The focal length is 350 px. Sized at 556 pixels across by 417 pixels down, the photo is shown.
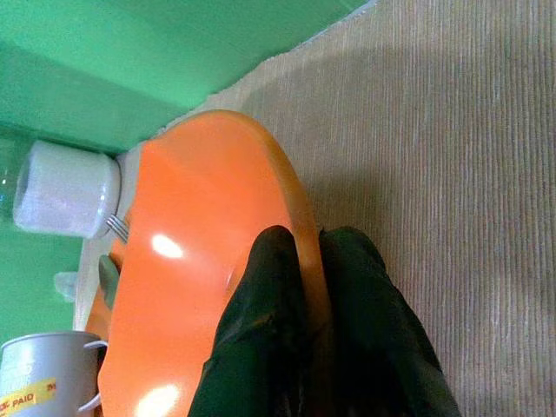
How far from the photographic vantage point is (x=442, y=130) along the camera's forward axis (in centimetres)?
11.8

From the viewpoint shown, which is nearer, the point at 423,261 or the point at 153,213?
the point at 423,261

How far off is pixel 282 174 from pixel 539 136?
7.3 cm

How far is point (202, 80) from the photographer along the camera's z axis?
21.2cm

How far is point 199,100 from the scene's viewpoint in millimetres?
241

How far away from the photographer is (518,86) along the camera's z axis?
0.103m

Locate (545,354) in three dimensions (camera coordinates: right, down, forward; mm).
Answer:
(68, 38, 89)

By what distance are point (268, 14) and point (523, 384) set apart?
15.9cm

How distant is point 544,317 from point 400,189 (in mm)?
56

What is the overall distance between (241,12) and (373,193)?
0.098 m

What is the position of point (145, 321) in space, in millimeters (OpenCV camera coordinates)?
(-78, 69, 207)

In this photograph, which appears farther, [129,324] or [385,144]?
[129,324]

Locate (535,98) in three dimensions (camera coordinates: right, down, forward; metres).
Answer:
(0.073, -0.030, 0.099)

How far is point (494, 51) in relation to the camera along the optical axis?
109 millimetres

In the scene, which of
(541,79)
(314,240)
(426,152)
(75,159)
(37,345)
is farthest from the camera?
(75,159)

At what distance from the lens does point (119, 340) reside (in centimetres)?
20.7

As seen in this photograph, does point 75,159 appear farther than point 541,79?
Yes

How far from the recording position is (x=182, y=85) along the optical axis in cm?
22.0

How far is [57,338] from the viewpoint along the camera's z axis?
12.60 inches

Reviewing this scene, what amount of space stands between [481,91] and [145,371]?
0.213 meters

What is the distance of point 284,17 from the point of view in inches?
6.04

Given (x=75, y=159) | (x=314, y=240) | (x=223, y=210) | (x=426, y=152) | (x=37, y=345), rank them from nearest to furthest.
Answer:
(x=314, y=240)
(x=426, y=152)
(x=223, y=210)
(x=37, y=345)
(x=75, y=159)

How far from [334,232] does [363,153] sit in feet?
0.220
